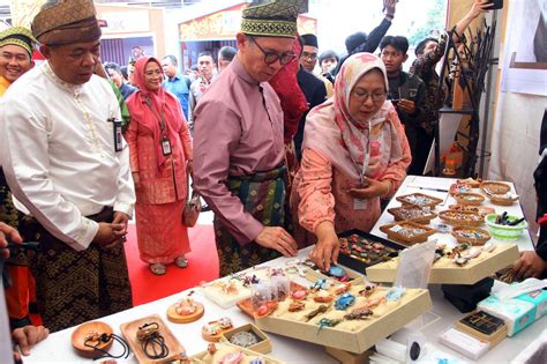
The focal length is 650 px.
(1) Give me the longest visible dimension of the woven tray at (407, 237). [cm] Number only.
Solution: 20.2
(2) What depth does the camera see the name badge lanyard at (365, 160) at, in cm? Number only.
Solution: 240.3
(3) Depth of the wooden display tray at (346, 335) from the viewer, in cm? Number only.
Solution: 157.7
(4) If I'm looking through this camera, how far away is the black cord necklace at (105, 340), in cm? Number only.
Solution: 172.5
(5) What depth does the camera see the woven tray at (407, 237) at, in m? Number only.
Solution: 2.276
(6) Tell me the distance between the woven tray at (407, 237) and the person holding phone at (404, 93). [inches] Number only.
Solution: 70.6
